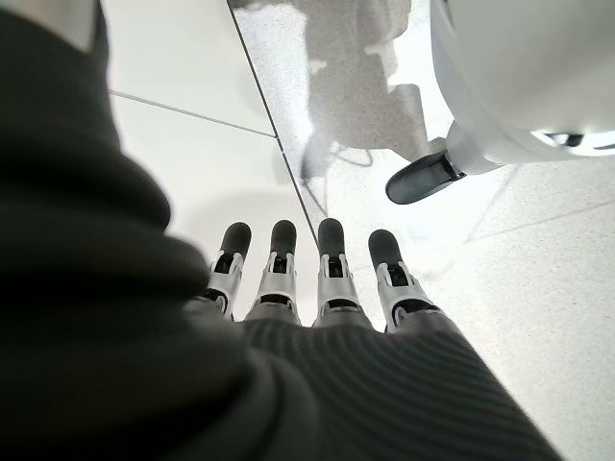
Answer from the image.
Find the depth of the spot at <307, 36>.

20.5in

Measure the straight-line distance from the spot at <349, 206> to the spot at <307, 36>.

12.7in

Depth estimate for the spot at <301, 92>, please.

21.5in

